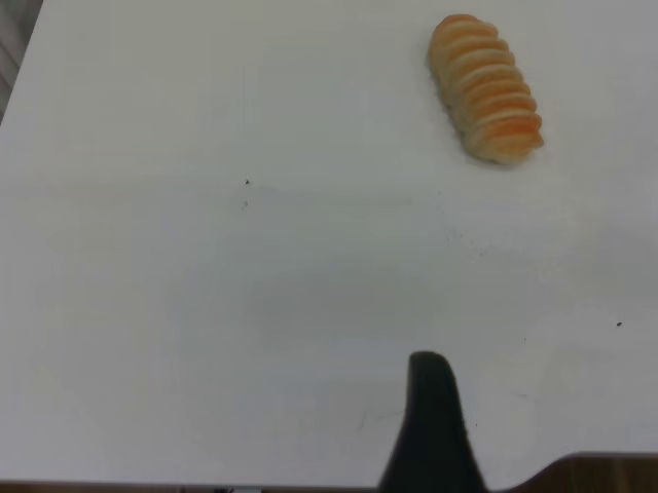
Q1. Determine the distance from point (82, 99) to the long bread @ (485, 87). Give it in metres.
A1. About 0.332 m.

Q2. Estimate the distance from the camera to the long bread @ (485, 87). Give it in metres.
A2. About 0.492 m.

Q3. please estimate depth for point (483, 427)
Give it in metres.
A3. About 0.415 m.

Q4. What is the direct line distance between point (483, 427) and point (362, 394) in metres?
A4. About 0.082 m.

Q5. what depth is point (600, 40) at
Give it in metres.
A5. About 0.570 m.

Q6. How far is point (206, 240) to point (600, 40) in metres?
A6. About 0.393 m.

Q7. Find the depth of point (273, 299). Give it in metres.
A7. About 0.455 m.

